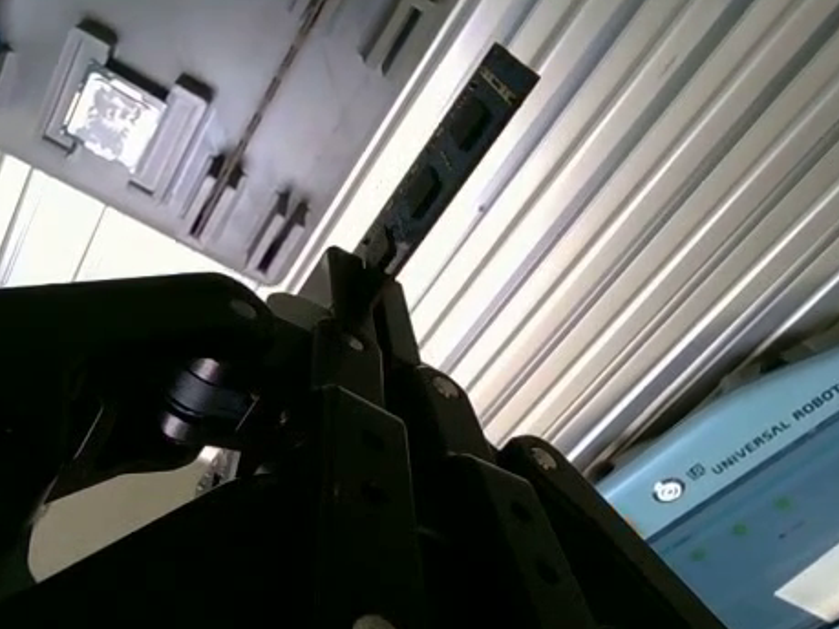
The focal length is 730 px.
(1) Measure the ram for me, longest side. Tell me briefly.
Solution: Approximately 0.04 meters.
